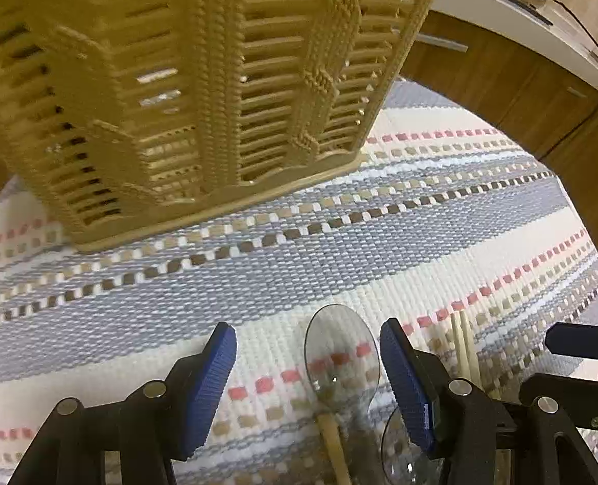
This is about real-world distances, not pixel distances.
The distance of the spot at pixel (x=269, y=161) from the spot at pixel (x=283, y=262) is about 2.0 inches.
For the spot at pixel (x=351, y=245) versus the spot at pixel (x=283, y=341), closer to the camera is the spot at pixel (x=283, y=341).
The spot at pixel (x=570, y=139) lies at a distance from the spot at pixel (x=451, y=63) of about 21.4 inches.
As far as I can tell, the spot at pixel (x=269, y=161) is 5.8 inches from the camera.
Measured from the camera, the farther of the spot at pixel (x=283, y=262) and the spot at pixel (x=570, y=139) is the spot at pixel (x=570, y=139).
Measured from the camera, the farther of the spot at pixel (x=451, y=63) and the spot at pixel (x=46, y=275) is the spot at pixel (x=451, y=63).
